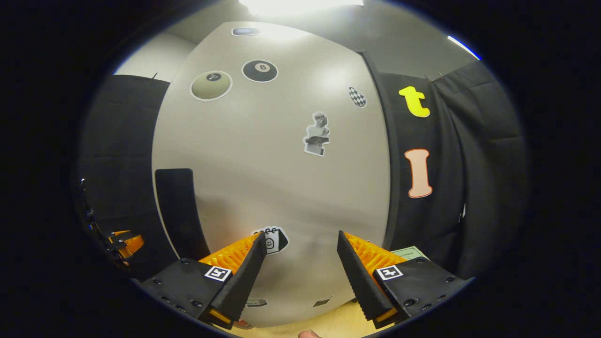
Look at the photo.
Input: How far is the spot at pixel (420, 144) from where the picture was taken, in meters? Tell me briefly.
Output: The depth of the spot at pixel (420, 144) is 0.619 m.
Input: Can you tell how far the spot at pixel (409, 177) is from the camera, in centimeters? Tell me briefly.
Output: The spot at pixel (409, 177) lies at roughly 63.4 cm from the camera.
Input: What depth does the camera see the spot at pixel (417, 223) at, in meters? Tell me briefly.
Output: The camera sees the spot at pixel (417, 223) at a depth of 0.606 m.
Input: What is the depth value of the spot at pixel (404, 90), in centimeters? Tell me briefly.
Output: The spot at pixel (404, 90) has a depth from the camera of 63.9 cm.
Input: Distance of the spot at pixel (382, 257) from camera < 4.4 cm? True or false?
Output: False.
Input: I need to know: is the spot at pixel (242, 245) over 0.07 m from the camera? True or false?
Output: True.
